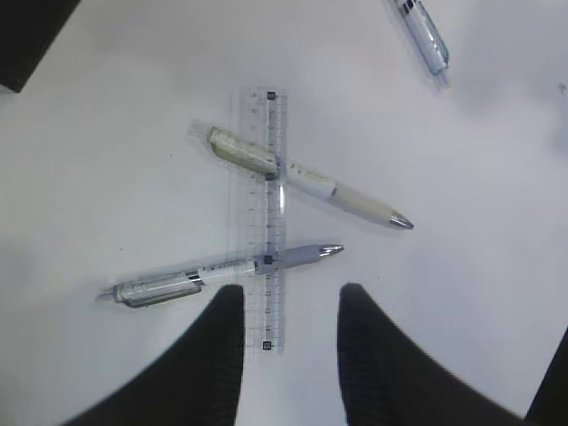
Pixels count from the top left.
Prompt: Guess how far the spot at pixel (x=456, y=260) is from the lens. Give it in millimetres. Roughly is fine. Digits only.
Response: 285

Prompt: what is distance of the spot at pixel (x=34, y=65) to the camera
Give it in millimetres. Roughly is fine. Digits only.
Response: 271

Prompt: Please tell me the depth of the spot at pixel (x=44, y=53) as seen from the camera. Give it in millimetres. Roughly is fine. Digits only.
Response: 273

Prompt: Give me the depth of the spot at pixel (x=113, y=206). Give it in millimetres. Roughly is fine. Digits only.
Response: 273

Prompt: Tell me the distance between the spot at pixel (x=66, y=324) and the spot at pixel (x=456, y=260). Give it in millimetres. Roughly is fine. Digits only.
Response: 240

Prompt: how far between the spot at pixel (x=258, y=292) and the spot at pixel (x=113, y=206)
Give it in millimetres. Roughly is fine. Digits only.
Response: 103

